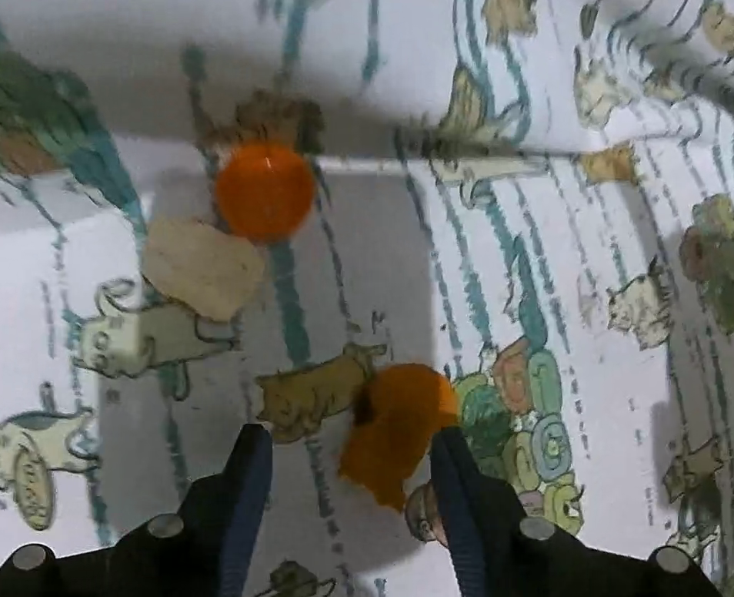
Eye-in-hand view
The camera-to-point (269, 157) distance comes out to 141 millimetres.
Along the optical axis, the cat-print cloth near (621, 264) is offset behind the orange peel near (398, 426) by 35 millimetres.
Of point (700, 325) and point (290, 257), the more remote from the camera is point (700, 325).
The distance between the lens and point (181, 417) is 130 millimetres.
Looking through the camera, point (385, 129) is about 158 millimetres away.
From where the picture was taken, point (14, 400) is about 119 millimetres away.
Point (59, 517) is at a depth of 114 millimetres.
